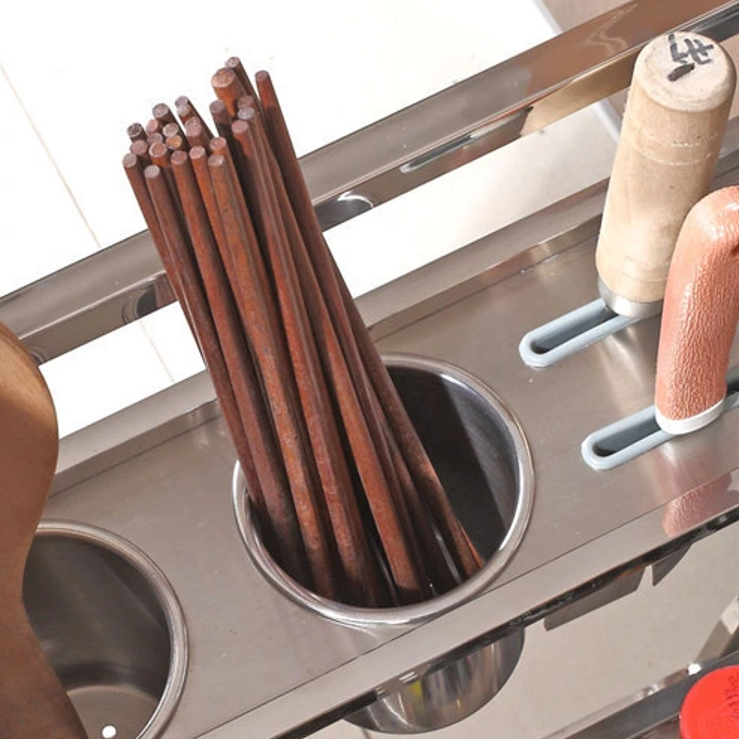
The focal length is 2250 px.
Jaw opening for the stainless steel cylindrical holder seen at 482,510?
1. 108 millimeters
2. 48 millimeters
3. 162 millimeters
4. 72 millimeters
1
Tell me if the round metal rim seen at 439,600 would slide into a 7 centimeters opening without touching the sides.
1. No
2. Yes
1
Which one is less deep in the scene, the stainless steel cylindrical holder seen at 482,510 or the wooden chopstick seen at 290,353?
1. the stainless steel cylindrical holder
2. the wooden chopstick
2
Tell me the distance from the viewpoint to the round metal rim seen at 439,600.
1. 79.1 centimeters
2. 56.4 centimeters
1
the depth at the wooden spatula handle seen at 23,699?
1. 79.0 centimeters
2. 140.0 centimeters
1
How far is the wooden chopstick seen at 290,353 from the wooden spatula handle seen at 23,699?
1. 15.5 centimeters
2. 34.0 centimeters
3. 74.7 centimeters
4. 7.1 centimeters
1
